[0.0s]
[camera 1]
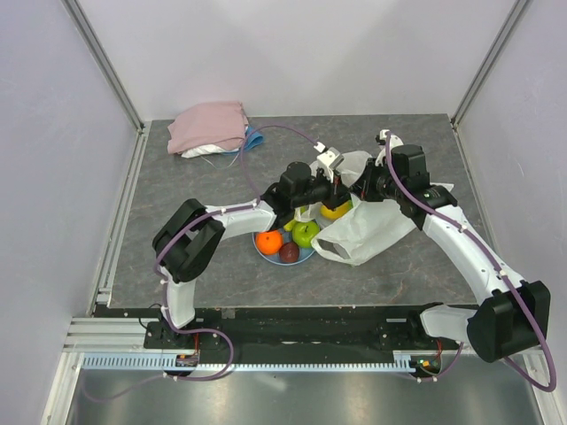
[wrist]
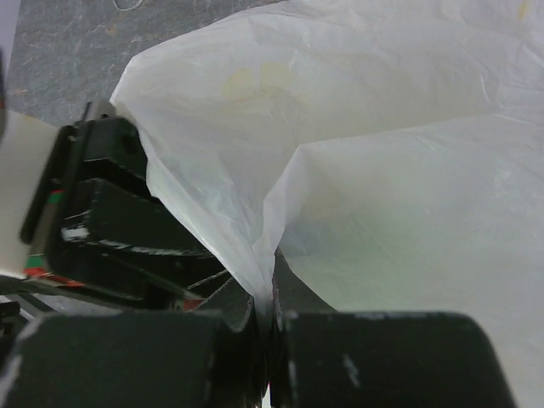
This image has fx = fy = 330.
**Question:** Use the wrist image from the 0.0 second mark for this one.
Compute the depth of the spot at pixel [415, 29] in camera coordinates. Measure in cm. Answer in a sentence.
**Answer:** The spot at pixel [415, 29] is at a depth of 25.8 centimetres.

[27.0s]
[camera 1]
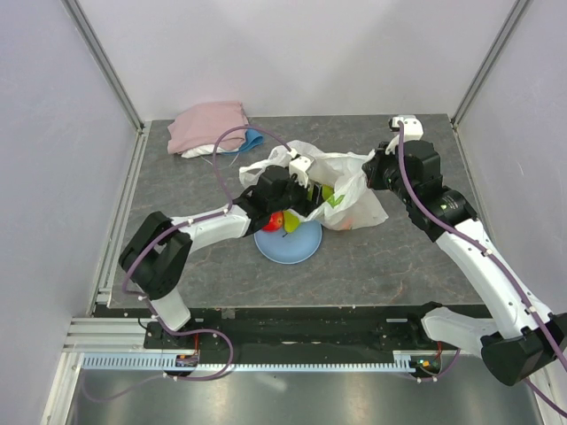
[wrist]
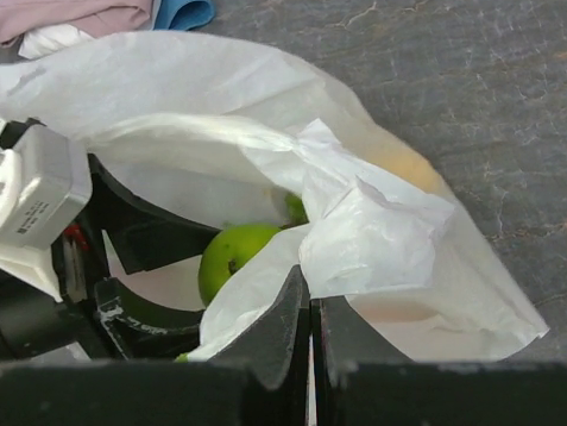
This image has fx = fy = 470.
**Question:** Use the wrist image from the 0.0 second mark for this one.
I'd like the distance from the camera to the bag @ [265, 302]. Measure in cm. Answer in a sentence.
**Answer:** The bag @ [265, 302] appears at a camera distance of 8.7 centimetres.

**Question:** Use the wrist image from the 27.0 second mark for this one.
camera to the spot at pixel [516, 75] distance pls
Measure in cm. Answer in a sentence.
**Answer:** The image puts the spot at pixel [516, 75] at a depth of 43.9 centimetres.

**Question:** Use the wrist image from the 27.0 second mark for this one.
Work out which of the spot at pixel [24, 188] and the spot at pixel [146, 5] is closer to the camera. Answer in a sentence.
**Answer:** Between the spot at pixel [24, 188] and the spot at pixel [146, 5], the one closer to the camera is the spot at pixel [24, 188].

